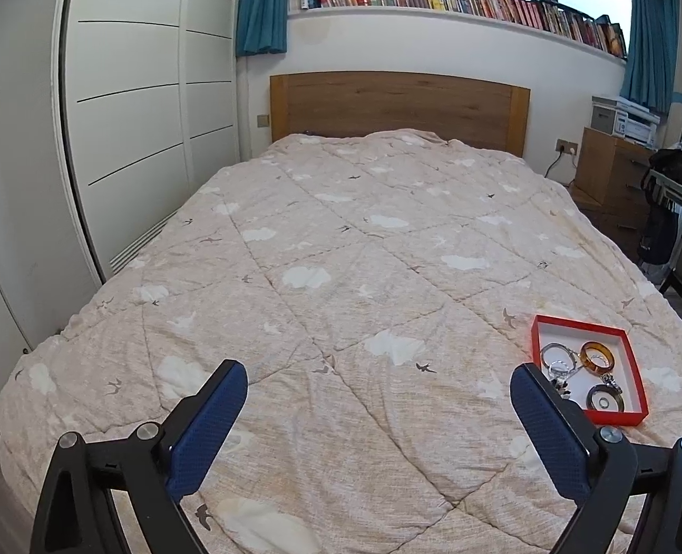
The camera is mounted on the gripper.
[request] How far is point (560,29) beyond point (418,487) as seen from the camera in cm?
[reply] 89.0cm
[request] How far is point (271,186) beyond point (503,470) as seen from the camera in cm?
[reply] 84.4cm
[request] How far is point (593,122) beyond point (247,433) as seen from the camera in cm?
[reply] 103.7cm
